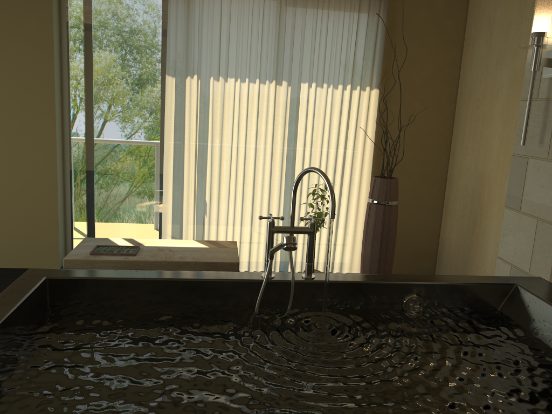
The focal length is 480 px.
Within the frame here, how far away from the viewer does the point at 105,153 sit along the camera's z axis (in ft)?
13.2

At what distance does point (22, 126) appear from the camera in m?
3.74

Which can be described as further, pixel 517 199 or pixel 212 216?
pixel 212 216

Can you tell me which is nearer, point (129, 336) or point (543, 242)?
point (129, 336)

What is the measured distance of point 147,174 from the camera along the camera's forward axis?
161 inches

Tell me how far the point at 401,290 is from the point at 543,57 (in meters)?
1.46

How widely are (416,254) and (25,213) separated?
11.0 feet

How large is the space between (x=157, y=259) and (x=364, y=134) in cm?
201

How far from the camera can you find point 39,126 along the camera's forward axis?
148 inches

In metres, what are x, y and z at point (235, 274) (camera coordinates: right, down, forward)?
(-0.16, 0.30, 1.91)

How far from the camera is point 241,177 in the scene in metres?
3.99

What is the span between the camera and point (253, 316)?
181 centimetres

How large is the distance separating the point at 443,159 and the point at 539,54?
1.83 metres

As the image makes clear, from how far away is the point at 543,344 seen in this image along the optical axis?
1.71 metres

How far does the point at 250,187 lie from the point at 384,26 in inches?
66.9

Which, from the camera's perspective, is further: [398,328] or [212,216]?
[212,216]

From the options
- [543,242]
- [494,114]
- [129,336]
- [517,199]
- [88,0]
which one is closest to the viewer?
[129,336]

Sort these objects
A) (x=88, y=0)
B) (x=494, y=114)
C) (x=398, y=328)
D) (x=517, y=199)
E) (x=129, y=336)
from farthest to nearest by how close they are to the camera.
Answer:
(x=88, y=0), (x=494, y=114), (x=517, y=199), (x=398, y=328), (x=129, y=336)

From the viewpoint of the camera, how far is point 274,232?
187 centimetres

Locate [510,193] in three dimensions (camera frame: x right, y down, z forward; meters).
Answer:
(1.36, -0.04, 2.76)

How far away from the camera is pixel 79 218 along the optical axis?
409 cm

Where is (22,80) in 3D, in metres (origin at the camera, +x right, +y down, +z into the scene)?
(-1.95, -0.92, 3.67)

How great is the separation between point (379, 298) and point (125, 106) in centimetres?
287
